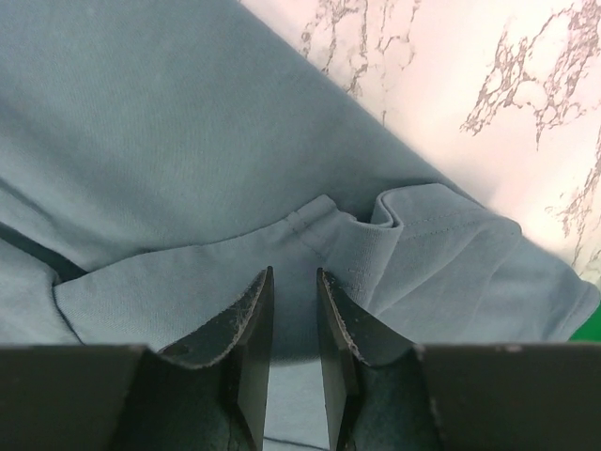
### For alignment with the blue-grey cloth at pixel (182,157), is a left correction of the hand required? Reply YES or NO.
YES

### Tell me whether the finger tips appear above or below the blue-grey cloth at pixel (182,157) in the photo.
below

